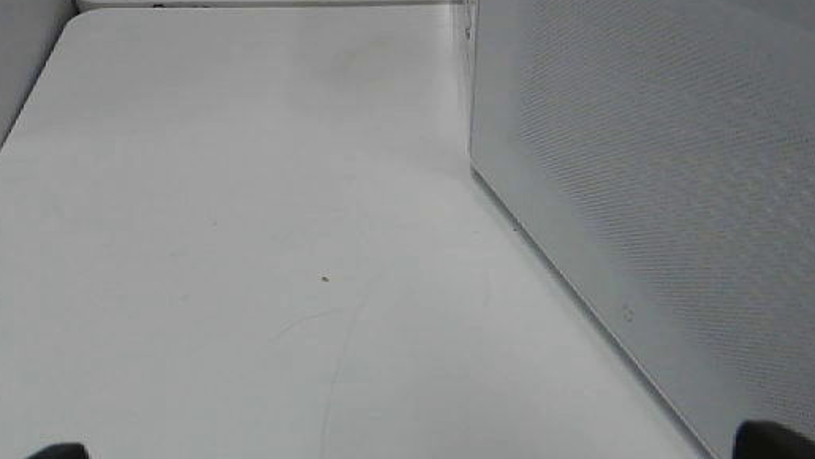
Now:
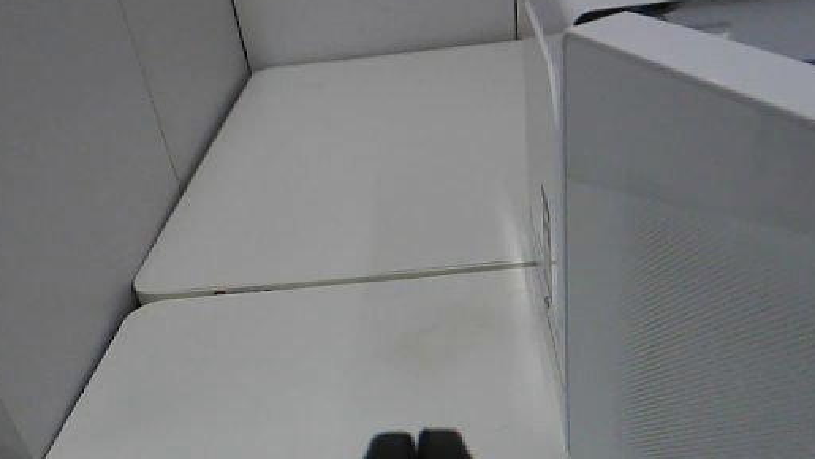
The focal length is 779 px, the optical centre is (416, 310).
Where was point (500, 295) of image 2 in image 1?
[427, 28]
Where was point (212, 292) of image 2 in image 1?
[151, 4]
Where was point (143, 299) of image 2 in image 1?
[82, 7]
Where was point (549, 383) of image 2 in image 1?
[461, 105]
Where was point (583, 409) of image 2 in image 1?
[484, 113]
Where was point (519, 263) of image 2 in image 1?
[447, 0]
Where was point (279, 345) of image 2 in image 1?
[219, 58]
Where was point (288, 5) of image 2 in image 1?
out of view
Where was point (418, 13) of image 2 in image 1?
out of view
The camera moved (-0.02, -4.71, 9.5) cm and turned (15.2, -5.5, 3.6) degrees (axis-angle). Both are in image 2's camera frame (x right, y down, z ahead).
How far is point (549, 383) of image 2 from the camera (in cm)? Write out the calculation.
Match in image 1: (461, 105)
Lens distortion: small
Corrected for the turn = (461, 105) rotated by (-15.2, 5.5, -3.6) degrees = (528, 311)
Disparity in y = 311 - 383 = -72 px
Pixels from centre = 311 - 310 = 1 px
Depth = (focal length * move down - pixels from centre * move ahead) / disparity = (779 * (-4.71) - 1 * 9.5) / (-72) = (-3669.09 - 9.5) / (-72) = -3678.59 / (-72) = 51.1 cm
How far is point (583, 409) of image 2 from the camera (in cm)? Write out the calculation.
Match in image 1: (484, 113)
Lens distortion: small
Corrected for the turn = (484, 113) rotated by (-15.2, 5.5, -3.6) degrees = (551, 317)
Disparity in y = 317 - 409 = -92 px
Pixels from centre = 317 - 310 = 7 px
Depth = (focal length * move down - pixels from centre * move ahead) / disparity = (779 * (-4.71) - 7 * 9.5) / (-92) = (-3669.09 - 66.5) / (-92) = -3735.59 / (-92) = 40.6 cm
